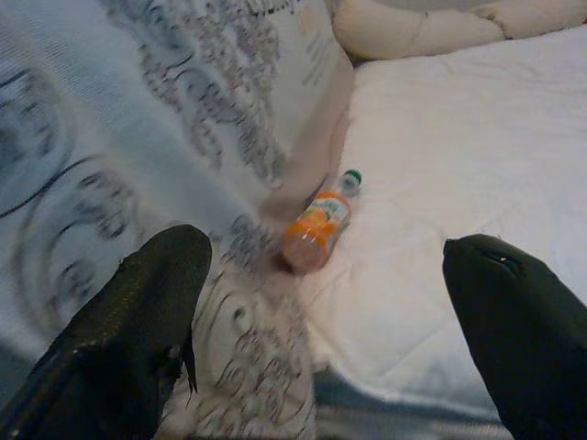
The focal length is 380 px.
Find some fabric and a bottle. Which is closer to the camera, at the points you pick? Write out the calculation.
Fabric: at (153, 115), depth ≈ 25.6 cm
Bottle: at (308, 242), depth ≈ 42.9 cm
Comparison: 25.6 < 42.9
Closer to the camera: fabric
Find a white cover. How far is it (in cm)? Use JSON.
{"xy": [468, 139], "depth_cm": 64.1}
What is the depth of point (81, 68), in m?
0.210
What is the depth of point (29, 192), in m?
0.175
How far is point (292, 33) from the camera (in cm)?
65.1
